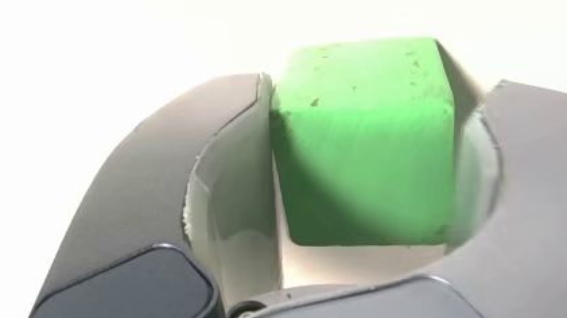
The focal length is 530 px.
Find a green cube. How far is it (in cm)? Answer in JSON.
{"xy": [361, 111], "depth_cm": 10.6}
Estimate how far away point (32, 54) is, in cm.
16.9
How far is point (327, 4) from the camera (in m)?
0.140
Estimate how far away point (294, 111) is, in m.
0.108
